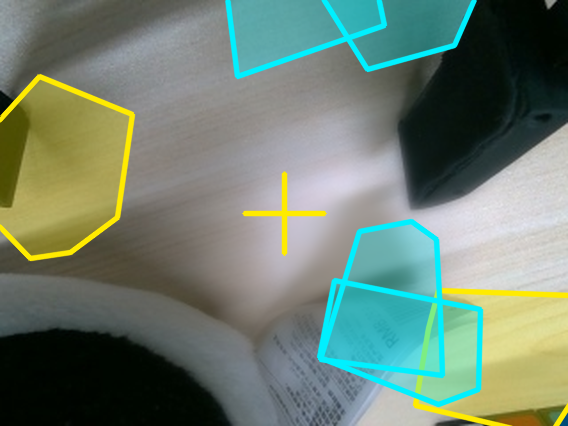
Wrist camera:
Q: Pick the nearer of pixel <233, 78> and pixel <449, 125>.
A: pixel <449, 125>
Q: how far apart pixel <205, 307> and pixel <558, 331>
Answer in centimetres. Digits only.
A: 12.2
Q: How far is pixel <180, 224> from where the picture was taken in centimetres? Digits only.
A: 11.4
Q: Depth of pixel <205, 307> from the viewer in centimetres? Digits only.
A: 12.7
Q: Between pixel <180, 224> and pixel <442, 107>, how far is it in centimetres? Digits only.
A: 7.6
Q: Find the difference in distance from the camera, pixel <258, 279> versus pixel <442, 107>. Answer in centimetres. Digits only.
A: 4.6
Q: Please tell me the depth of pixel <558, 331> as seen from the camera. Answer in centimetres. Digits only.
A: 14.1
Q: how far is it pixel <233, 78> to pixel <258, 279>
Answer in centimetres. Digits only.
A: 6.2
